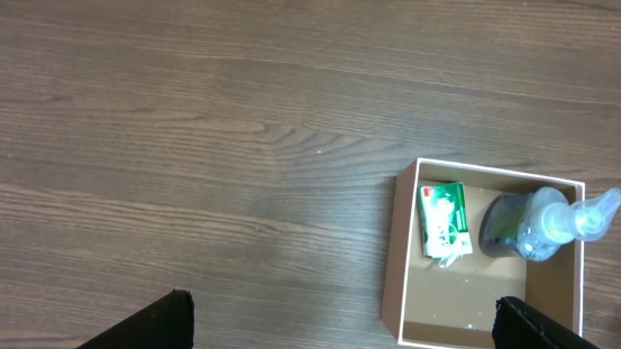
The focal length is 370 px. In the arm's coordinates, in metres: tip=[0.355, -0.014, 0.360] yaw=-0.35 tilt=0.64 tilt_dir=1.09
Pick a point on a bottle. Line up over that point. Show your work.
Bottle: pixel (532, 222)
Going straight down, the gripper lands at: (318, 260)
Gap right in the picture ≈ 0.213 m
Gap up in the picture ≈ 0.043 m
Picture right, in the arm's axes = (cos(yaw), sin(yaw)) = (cos(-0.35), sin(-0.35)) = (0.939, -0.343)
Picture up, in the arm's axes = (-sin(yaw), cos(yaw)) = (0.343, 0.939)
Move = gap right × picture right + gap up × picture up = 0.213 × (0.939, -0.343) + 0.043 × (0.343, 0.939) = (0.215, -0.033) m
New position = tip + move = (0.355, -0.014) + (0.215, -0.033) = (0.570, -0.047) m
Distance to move = √(0.215² + (-0.033)²) = 0.218 m
Lined up already (within 0.02 m)? 0.218 ≥ 0.02, so no
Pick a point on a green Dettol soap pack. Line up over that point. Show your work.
Green Dettol soap pack: pixel (443, 212)
Going straight down, the gripper lands at: (318, 260)
Gap right in the picture ≈ 0.148 m
Gap up in the picture ≈ 0.059 m
Picture right, in the arm's axes = (cos(yaw), sin(yaw)) = (cos(-0.35), sin(-0.35)) = (0.939, -0.343)
Picture up, in the arm's axes = (-sin(yaw), cos(yaw)) = (0.343, 0.939)
Move = gap right × picture right + gap up × picture up = 0.148 × (0.939, -0.343) + 0.059 × (0.343, 0.939) = (0.159, 0.005) m
New position = tip + move = (0.355, -0.014) + (0.159, 0.005) = (0.514, -0.009) m
Distance to move = √(0.159² + 0.005²) = 0.159 m
Lined up already (within 0.02 m)? 0.159 ≥ 0.02, so no
